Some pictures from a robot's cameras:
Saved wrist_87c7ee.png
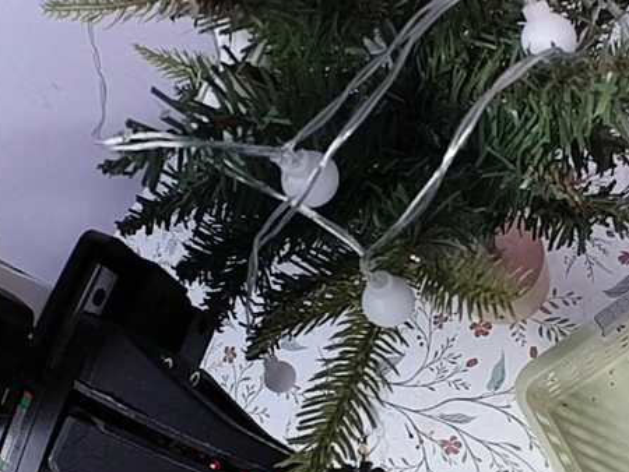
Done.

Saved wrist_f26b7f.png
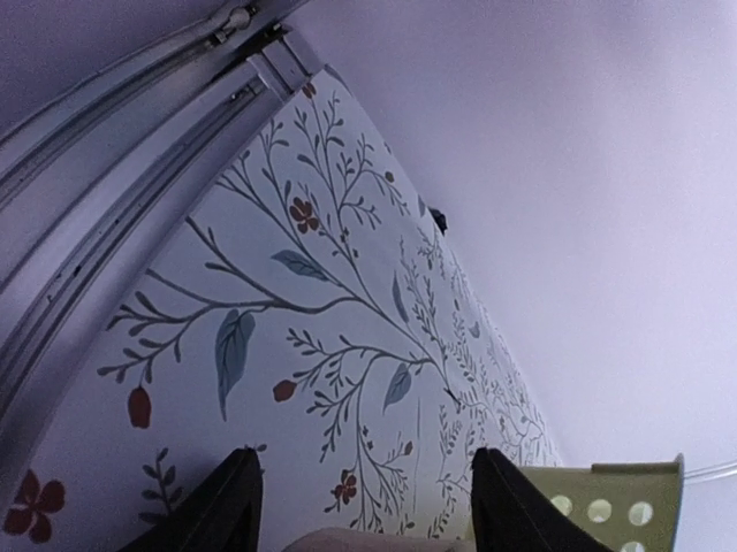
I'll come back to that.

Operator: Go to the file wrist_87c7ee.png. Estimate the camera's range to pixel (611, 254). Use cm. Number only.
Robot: 32.3
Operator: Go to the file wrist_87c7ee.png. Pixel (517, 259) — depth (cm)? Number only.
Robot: 31.4
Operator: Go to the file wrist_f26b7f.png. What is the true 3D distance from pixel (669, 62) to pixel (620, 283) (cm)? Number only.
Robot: 20.9
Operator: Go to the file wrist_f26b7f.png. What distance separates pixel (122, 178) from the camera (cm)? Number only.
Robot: 10.6
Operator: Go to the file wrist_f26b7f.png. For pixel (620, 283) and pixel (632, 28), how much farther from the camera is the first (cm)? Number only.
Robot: 14.8
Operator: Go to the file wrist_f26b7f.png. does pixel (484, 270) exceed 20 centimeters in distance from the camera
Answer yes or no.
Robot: yes
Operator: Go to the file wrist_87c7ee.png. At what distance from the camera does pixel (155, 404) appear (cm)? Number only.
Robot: 12.2
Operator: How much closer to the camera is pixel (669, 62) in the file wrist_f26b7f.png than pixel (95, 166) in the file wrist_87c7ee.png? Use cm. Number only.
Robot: 53.7
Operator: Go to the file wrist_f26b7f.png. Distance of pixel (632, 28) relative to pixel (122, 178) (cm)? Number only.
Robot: 27.7
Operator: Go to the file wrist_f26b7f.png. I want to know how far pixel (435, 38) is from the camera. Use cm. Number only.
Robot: 21.0
